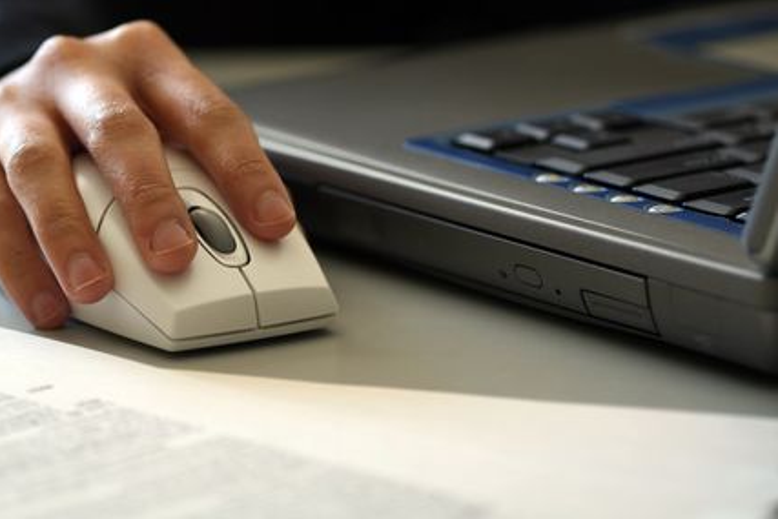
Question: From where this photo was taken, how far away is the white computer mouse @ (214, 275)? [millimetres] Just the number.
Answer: 698

